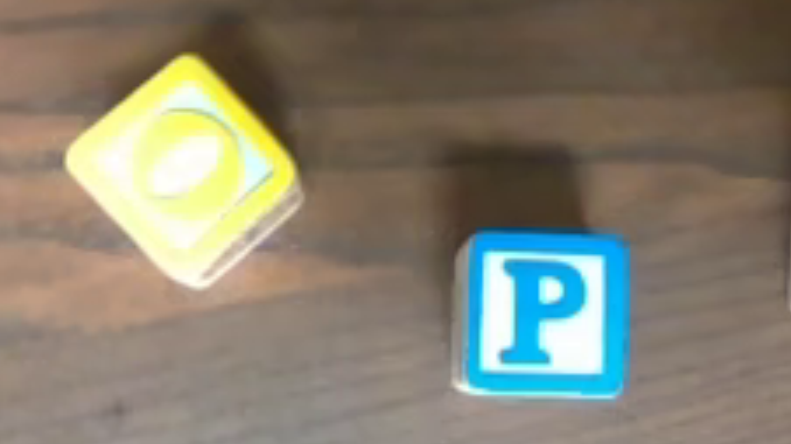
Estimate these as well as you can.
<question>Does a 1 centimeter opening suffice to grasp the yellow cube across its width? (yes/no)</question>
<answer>No.</answer>
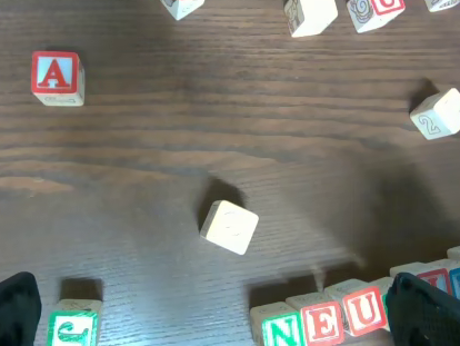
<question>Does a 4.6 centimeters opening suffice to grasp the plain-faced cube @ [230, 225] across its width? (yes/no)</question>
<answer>Yes.</answer>
